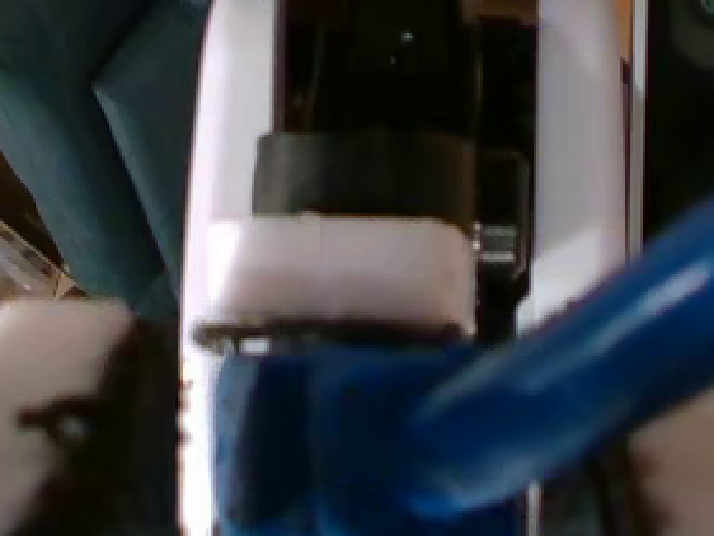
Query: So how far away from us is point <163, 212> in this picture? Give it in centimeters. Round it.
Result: 257 centimeters.
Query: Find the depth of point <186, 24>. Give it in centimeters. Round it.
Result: 246 centimeters.
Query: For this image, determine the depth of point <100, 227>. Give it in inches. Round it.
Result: 102 inches.
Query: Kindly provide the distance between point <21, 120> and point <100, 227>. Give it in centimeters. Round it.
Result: 30 centimeters.
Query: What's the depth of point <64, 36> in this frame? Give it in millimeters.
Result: 2315 millimeters.
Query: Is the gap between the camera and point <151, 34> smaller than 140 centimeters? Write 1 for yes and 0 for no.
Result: 0
